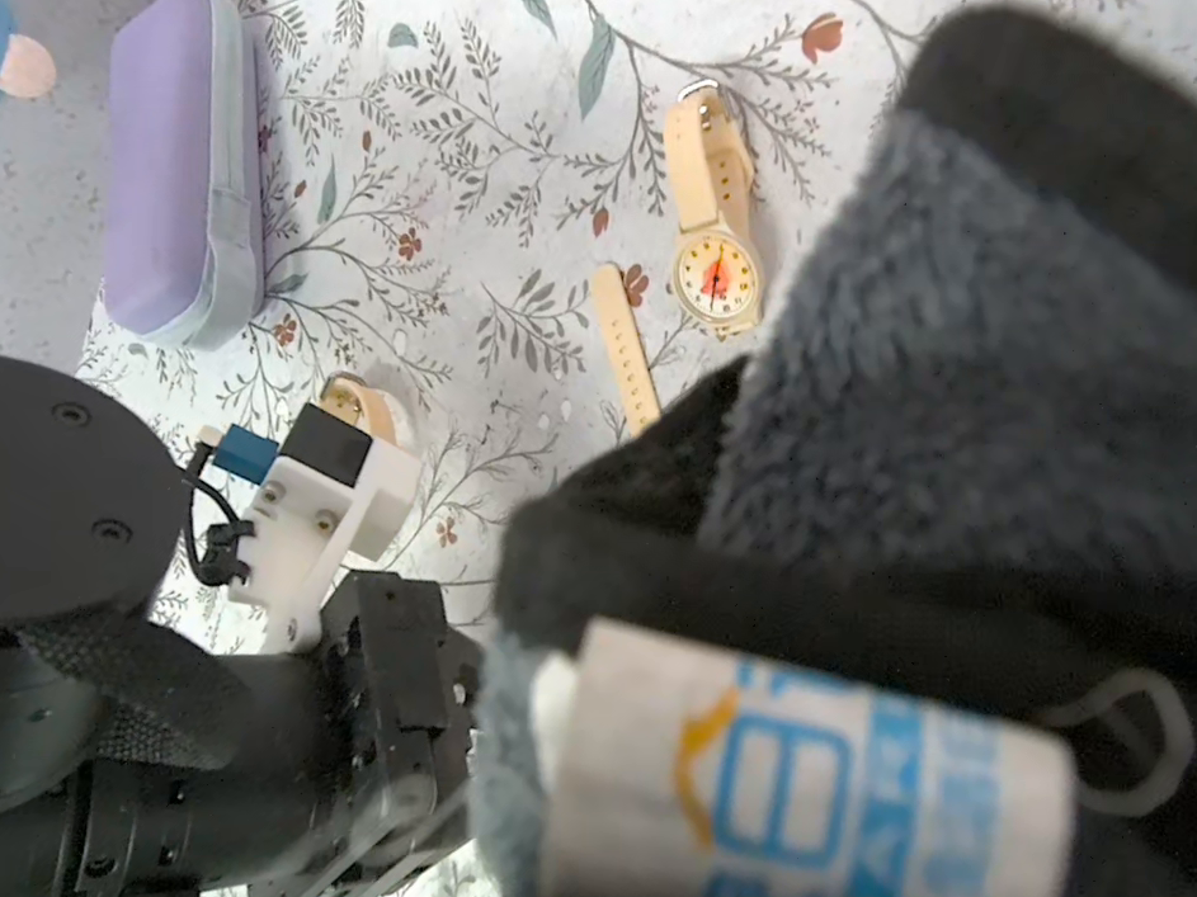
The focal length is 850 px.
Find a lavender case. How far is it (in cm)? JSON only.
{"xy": [180, 284], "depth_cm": 40.7}
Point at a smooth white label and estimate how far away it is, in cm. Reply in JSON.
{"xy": [781, 797], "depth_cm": 5.9}
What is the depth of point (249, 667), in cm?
22.0
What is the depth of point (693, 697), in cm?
6.0
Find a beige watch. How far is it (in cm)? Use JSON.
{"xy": [721, 289], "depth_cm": 29.1}
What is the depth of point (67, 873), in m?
0.178
